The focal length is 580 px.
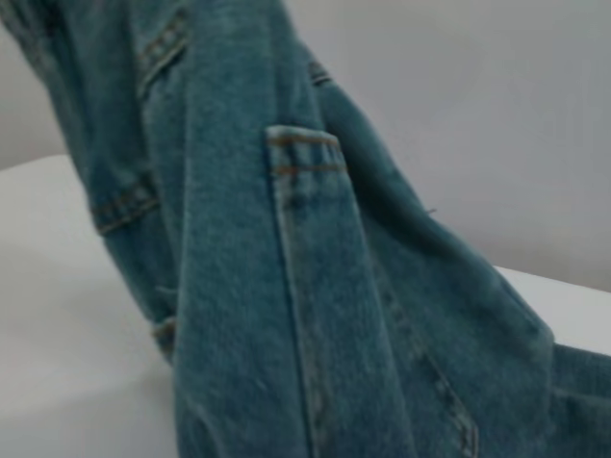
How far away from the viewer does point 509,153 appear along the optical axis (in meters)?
0.36

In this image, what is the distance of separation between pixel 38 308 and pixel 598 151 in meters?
0.34

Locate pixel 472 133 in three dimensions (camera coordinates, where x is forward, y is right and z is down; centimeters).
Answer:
(36.5, 10.5, -6.0)

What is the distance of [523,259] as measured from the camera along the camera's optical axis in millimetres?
381

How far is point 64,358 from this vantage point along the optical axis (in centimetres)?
31.4

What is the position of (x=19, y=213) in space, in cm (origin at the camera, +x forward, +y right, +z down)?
(52.0, -25.1, -1.4)

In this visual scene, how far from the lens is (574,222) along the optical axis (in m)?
0.35

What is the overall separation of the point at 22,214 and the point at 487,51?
1.328 ft

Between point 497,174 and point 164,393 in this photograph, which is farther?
point 497,174

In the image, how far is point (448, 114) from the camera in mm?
370

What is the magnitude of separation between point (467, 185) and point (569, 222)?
0.07m

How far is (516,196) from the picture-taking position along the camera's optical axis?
0.37 m

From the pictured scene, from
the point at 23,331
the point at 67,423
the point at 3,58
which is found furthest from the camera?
the point at 3,58

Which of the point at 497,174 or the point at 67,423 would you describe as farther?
the point at 497,174

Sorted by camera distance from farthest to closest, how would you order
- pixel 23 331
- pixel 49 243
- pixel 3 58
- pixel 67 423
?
pixel 3 58 → pixel 49 243 → pixel 23 331 → pixel 67 423

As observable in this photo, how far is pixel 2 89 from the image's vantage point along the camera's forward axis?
2.147 ft

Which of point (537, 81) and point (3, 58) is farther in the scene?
point (3, 58)

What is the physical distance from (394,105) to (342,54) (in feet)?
0.16

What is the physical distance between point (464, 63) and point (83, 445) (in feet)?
0.94

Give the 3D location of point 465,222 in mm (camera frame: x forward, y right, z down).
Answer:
(398, 109, -4)

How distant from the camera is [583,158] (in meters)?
0.33

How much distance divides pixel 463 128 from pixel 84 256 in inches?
11.02

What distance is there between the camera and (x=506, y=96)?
342 mm
